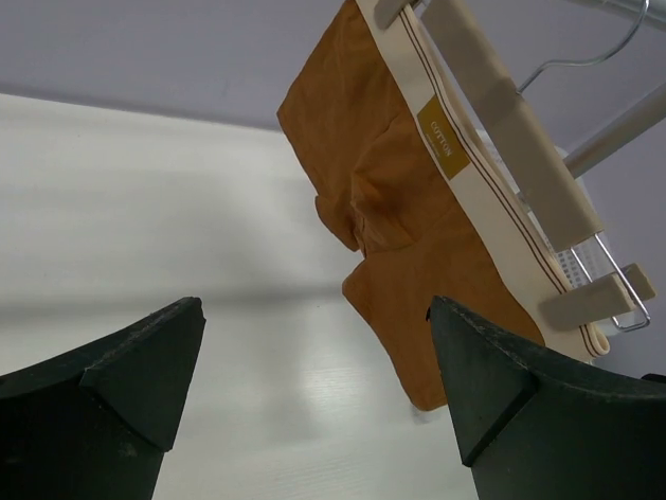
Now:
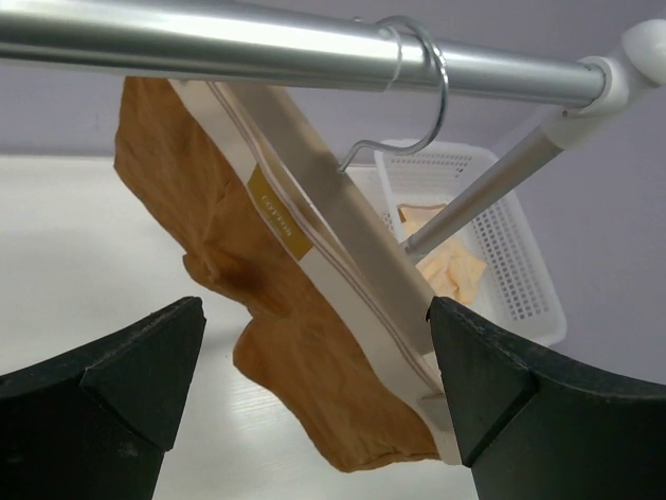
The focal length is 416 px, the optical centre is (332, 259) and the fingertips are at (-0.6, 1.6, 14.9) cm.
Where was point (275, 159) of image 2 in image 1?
[454, 90]
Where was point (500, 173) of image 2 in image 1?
[622, 124]
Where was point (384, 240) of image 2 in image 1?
[548, 146]
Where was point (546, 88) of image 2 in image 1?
out of view
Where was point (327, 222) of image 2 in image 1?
[491, 140]
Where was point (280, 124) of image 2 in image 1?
[471, 58]
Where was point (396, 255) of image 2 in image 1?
[557, 164]
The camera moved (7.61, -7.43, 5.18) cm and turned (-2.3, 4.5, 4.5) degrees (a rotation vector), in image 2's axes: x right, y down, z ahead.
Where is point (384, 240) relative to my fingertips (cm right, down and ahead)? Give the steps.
In image 1: (548, 146)
Lens distortion: small
With the camera's turn undone = (548, 146) rotated by (2.3, -4.5, -4.5) degrees = (501, 117)
Parallax in y = 117 − 240 = -123 px
Pixels from centre = 117 − 259 = -142 px
Depth = (focal length × move down − pixels from centre × move ahead) ÷ parallax = (416 × (-7.43) − (-142) × 5.18) ÷ (-123) = (-3090.88 − (-735.56)) ÷ (-123) = -2355.32 ÷ (-123) = 19.1 cm
Right of the camera = (x − centre x) × depth ÷ focal length = (384 − 332) × 19.1 ÷ 416 = 2.4 cm
Down from the camera = (y − centre y) × depth ÷ focal length = (240 − 259) × 19.1 ÷ 416 = -0.9 cm
From the fingertips = (right, down, depth) − fingertips = (2.4, -0.9, 19.1) − (-0.6, 1.6, 14.9) = (3.0, -2.5, 4.2) cm
If I closed now, would that point be between the fingertips? no
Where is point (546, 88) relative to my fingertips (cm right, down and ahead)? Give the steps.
In image 1: out of view, so can't triangulate
Estimated depth ≈ 16.8 cm
Right of the camera ≈ 8.8 cm
Down from the camera ≈ -7.0 cm
From the fingertips = (right, down, depth) − fingertips = (8.8, -7.0, 16.8) − (-0.6, 1.6, 14.9) = (9.4, -8.6, 1.9) cm
If I closed now, would that point be between the fingertips? no
